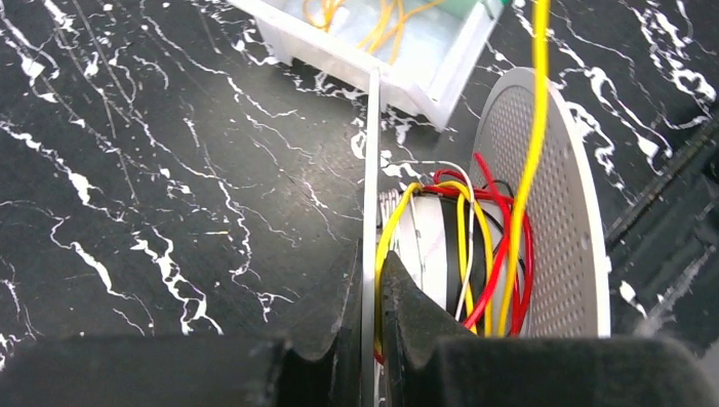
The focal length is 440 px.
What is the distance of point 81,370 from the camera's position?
0.106ft

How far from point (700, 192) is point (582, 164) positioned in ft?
1.138

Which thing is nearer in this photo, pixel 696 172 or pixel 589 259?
pixel 589 259

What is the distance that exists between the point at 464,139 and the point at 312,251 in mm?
161

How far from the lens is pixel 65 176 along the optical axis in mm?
371

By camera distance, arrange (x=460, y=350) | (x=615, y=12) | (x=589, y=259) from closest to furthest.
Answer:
(x=460, y=350) → (x=589, y=259) → (x=615, y=12)

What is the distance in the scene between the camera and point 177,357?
1.29 inches

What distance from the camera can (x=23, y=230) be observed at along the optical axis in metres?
0.366

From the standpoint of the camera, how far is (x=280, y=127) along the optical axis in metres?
0.378

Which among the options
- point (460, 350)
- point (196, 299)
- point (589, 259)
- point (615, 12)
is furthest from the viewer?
point (615, 12)

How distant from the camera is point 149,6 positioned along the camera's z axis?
15.18 inches

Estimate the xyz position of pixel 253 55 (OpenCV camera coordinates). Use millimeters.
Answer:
(-90, -127, 383)

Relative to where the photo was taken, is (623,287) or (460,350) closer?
(460,350)

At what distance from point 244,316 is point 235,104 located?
0.177 metres

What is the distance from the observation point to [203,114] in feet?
1.240

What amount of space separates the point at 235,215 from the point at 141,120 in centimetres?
11.3

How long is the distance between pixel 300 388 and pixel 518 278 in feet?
0.475

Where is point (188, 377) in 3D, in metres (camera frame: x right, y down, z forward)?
(-0.012, 0.012, 0.032)

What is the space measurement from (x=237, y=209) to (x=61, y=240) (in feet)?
0.469

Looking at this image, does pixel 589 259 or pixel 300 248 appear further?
pixel 300 248

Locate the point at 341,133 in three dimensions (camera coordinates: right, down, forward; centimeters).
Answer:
(-1.5, -5.9, 37.9)

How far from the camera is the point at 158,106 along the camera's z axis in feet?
1.239

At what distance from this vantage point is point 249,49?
38.4 centimetres
